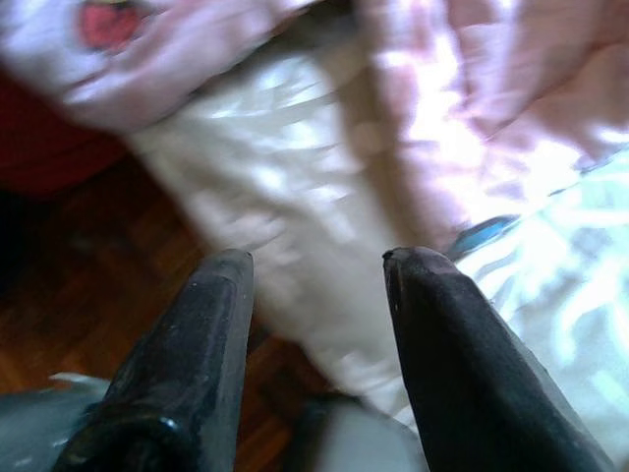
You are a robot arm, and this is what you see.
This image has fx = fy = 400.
Operator: Say the depth of the spot at pixel <576, 223>.
Robot: Approx. 9.0 in.
Operator: Which one's further back, the spot at pixel <559, 152> or the spot at pixel <110, 259>?
Robot: The spot at pixel <110, 259>.
Operator: the depth at the spot at pixel <161, 177>?
Robot: Approx. 12.1 in.
